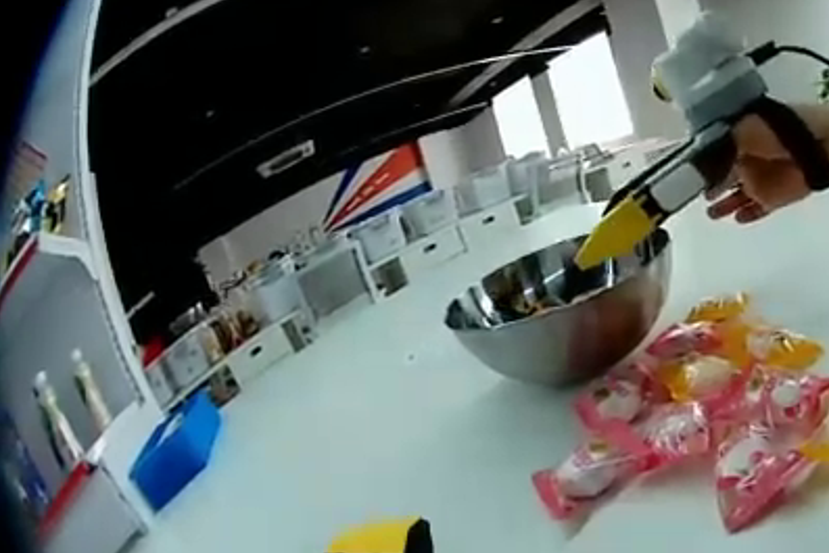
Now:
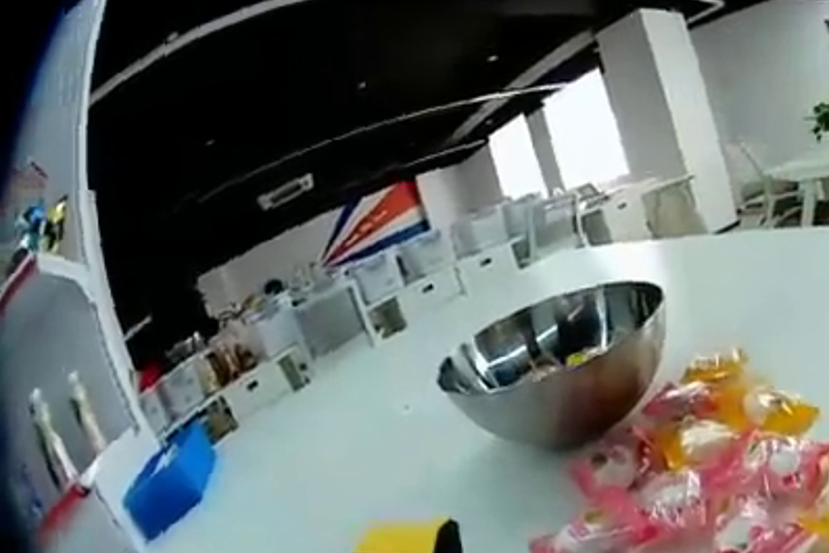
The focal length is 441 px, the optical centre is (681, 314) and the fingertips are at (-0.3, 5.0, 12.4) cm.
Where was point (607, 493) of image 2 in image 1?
[610, 425]
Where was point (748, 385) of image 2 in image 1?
[751, 324]
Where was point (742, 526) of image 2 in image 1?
[744, 452]
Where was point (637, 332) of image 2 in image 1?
[643, 271]
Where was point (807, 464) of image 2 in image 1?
[808, 396]
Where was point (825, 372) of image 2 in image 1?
[828, 314]
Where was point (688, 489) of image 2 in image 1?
[691, 418]
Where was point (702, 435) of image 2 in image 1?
[705, 369]
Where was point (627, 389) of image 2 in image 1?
[631, 326]
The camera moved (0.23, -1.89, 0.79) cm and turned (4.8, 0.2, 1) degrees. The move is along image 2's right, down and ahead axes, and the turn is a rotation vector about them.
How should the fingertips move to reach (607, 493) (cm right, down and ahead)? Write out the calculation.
Match in image 1: (610, 425)
Lens distortion: too large to triangulate
Depth by eye: about 25.9 cm
Right of the camera: about -4.7 cm
Down from the camera: about 11.3 cm
Offset = (right, down, depth) - fingertips = (-4.7, 11.3, 25.9) - (-0.3, 5.0, 12.4) = (-4.4, 6.3, 13.5) cm
Between the fingers? no
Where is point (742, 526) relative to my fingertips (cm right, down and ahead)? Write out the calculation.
Match in image 1: (744, 452)
Lens distortion: too large to triangulate
Depth by eye: about 19.7 cm
Right of the camera: about 3.0 cm
Down from the camera: about 10.4 cm
Offset = (right, down, depth) - fingertips = (3.0, 10.4, 19.7) - (-0.3, 5.0, 12.4) = (3.3, 5.4, 7.3) cm
Between the fingers? no
